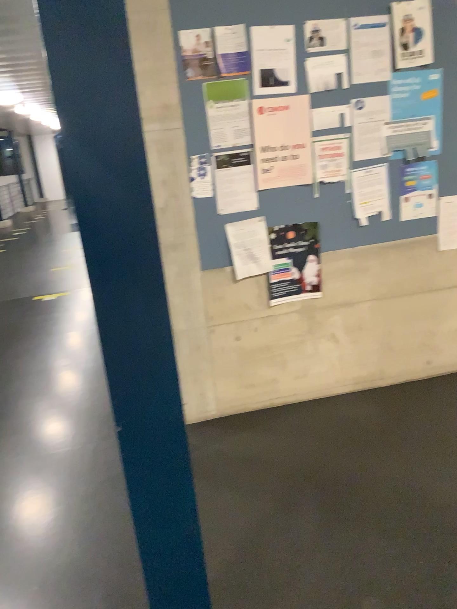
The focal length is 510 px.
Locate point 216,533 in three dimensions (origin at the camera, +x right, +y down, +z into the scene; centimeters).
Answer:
(-4, 93, 200)

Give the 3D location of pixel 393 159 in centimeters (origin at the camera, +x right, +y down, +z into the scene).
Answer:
(86, -72, 262)

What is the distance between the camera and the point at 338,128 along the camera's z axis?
2531 millimetres

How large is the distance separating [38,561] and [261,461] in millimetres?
1019

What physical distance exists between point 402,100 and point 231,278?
1246mm

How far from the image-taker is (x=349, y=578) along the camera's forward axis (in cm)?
172

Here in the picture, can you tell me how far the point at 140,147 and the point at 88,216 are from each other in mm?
176

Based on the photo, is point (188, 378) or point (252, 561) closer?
point (252, 561)

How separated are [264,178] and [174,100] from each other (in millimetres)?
568

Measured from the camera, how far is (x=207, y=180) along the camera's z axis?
8.17 ft

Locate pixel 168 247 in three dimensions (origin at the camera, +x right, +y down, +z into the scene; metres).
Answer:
(-0.29, -0.25, 2.51)

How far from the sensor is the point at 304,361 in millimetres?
2859

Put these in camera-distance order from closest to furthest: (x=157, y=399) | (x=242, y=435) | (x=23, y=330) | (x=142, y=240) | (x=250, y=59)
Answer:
(x=142, y=240) → (x=157, y=399) → (x=250, y=59) → (x=242, y=435) → (x=23, y=330)

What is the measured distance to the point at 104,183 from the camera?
1024 millimetres

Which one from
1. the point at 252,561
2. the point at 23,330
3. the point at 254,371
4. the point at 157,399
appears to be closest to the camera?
the point at 157,399

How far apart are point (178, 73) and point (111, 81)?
4.88ft

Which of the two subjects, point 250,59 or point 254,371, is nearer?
point 250,59

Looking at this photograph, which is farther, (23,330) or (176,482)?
(23,330)

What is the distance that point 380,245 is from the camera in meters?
2.75

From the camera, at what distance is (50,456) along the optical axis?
103 inches

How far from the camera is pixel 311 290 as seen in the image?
108 inches

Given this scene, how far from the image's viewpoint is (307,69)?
95.3 inches

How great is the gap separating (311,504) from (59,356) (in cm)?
251
